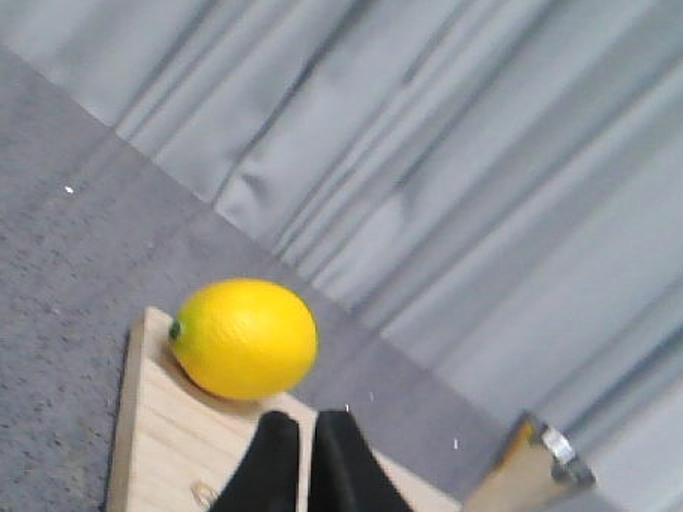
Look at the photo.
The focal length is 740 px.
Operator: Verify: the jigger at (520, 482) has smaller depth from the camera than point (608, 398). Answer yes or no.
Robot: Yes
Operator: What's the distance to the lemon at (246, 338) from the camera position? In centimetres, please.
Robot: 37.3 centimetres
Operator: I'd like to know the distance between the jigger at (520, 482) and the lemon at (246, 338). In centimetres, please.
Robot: 14.8 centimetres
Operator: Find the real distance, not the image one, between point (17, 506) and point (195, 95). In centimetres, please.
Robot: 49.8 centimetres
